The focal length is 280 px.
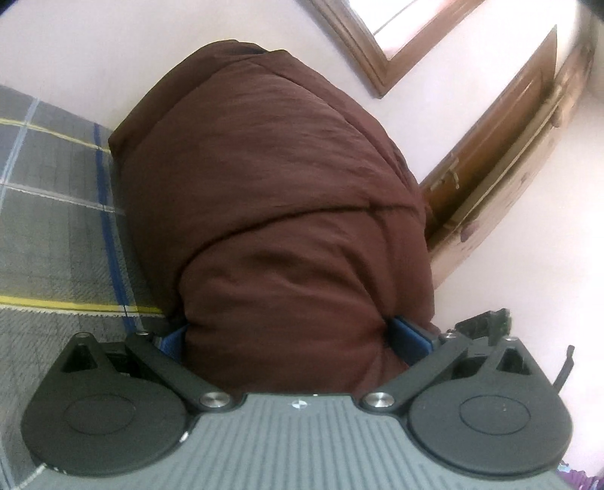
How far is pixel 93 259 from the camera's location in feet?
0.533

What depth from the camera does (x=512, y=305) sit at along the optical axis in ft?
3.946

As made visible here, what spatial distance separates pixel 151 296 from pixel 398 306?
166 mm

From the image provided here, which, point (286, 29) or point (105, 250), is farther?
point (286, 29)

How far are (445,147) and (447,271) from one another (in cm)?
75.5

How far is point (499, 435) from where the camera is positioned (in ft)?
0.133

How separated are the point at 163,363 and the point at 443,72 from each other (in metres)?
0.853

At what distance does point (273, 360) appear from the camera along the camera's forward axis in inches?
4.03

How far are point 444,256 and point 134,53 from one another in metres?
1.363

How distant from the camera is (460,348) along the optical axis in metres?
0.081

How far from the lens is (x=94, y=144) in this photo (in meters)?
0.254

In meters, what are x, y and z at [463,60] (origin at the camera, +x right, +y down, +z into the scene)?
(0.473, -0.559, 0.584)

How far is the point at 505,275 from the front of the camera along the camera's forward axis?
4.105 ft

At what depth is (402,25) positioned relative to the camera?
47.6 cm

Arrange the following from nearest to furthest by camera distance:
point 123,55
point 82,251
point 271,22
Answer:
point 82,251, point 123,55, point 271,22

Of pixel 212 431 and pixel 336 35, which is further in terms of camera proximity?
pixel 336 35

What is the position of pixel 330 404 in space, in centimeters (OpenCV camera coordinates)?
(0.7, 3.7, 6.1)
